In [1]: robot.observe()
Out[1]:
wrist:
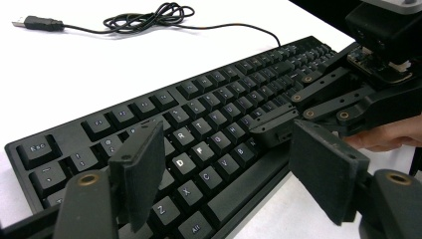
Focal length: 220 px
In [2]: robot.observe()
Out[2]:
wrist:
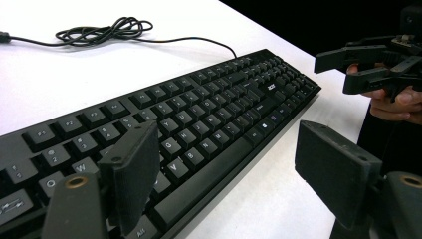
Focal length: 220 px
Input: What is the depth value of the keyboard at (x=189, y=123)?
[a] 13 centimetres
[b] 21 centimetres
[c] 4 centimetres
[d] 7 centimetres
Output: b
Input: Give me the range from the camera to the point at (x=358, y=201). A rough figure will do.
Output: 7 centimetres
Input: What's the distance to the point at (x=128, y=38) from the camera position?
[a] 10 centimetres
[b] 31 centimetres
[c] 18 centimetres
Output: b
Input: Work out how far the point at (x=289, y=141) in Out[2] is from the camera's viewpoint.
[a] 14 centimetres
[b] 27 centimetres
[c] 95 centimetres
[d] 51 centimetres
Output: b
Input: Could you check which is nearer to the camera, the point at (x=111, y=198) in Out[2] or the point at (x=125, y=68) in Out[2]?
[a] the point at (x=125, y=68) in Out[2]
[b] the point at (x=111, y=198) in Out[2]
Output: b
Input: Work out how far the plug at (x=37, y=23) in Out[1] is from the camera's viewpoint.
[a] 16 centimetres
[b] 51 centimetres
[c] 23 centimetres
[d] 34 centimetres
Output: c
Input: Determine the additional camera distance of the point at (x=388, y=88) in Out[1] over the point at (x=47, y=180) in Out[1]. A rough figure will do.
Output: 2 centimetres
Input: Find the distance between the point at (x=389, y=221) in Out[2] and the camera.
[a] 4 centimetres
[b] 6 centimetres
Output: b
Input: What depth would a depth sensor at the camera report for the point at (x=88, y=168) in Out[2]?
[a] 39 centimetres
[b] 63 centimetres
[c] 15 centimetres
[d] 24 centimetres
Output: c
